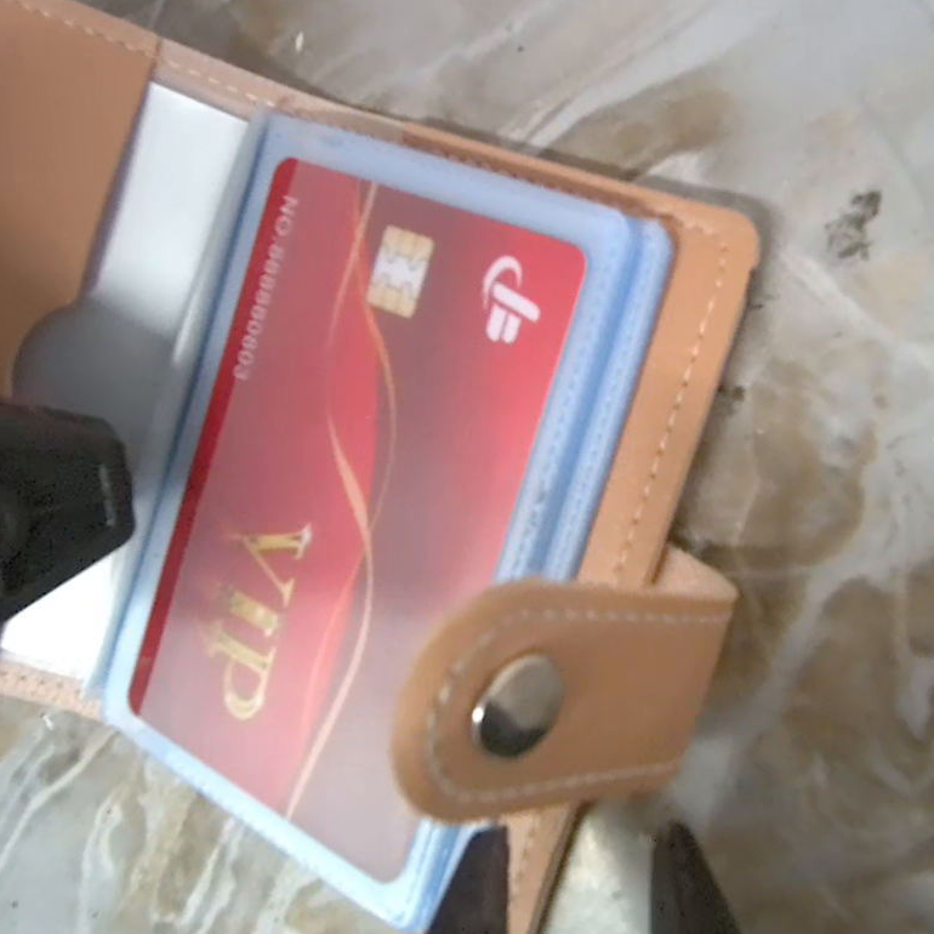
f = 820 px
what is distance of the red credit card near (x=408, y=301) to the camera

Its depth is about 111 mm.

